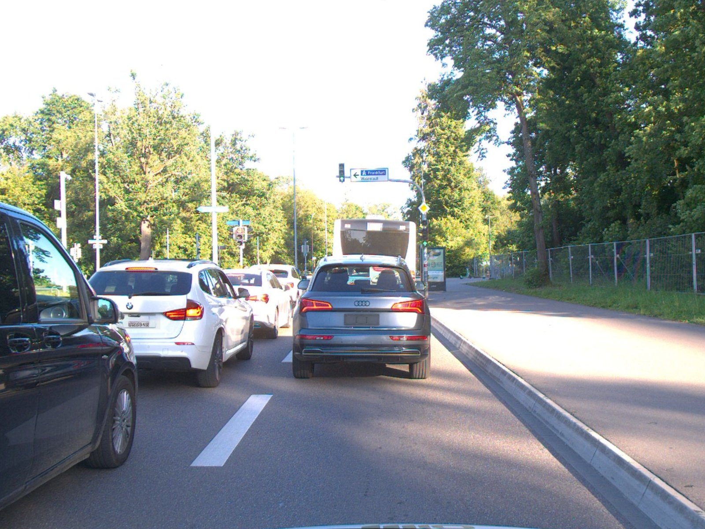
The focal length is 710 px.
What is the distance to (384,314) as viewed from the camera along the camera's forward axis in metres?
8.87

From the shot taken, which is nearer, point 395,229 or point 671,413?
point 671,413

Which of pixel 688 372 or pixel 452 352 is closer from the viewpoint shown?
pixel 688 372

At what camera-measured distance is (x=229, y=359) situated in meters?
9.70

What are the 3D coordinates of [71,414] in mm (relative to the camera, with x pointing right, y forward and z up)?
(-1707, 4402, -870)

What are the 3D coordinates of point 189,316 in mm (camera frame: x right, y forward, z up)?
(-1909, 8444, -579)

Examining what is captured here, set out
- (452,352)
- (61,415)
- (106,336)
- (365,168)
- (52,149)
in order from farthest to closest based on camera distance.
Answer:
(52,149), (365,168), (452,352), (106,336), (61,415)

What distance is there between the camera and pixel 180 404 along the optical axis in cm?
789

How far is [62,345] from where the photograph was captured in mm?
4191

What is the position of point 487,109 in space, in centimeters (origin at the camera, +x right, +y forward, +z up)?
(669, 3516, 736)

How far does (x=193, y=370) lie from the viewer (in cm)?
902

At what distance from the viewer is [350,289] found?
8948 mm

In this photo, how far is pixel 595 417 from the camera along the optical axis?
249 inches

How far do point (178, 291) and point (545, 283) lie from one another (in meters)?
27.8

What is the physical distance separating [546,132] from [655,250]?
13.3 m

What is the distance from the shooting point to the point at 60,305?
15.9 feet

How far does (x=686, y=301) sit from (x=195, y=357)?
1368cm

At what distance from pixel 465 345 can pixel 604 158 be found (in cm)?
2476

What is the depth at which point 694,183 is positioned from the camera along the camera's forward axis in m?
24.6

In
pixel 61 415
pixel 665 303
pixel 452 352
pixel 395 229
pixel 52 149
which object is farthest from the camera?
pixel 52 149

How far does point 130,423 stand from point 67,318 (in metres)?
1.06

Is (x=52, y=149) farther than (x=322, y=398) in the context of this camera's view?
Yes

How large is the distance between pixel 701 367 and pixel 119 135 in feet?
205
